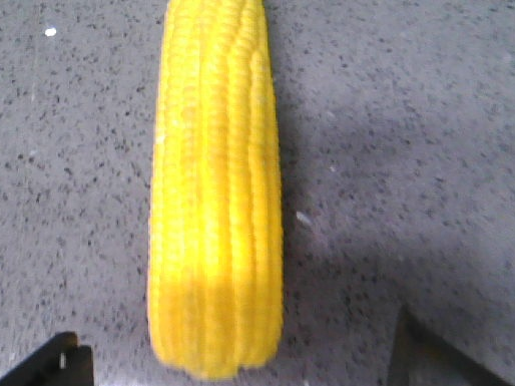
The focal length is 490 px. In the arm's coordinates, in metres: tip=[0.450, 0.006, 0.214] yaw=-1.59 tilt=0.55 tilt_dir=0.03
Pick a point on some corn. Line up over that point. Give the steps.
Corn: at (215, 216)
Going straight down, the gripper lands at: (246, 351)
Gap right in the picture ≈ -0.009 m
Gap up in the picture ≈ 0.048 m
Picture right, in the arm's axes = (cos(yaw), sin(yaw)) = (cos(-1.59), sin(-1.59)) = (-0.019, -1.000)
Picture up, in the arm's axes = (-sin(yaw), cos(yaw)) = (1.000, -0.019)
Move = gap right × picture right + gap up × picture up = -0.009 × (-0.019, -1.000) + 0.048 × (1.000, -0.019) = (0.048, 0.008) m
New position = tip + move = (0.450, 0.006) + (0.048, 0.008) = (0.498, 0.014) m
Distance to move = √(0.048² + 0.008²) = 0.049 m
Already lined up (within 0.02 m)? 0.049 ≥ 0.02, so no
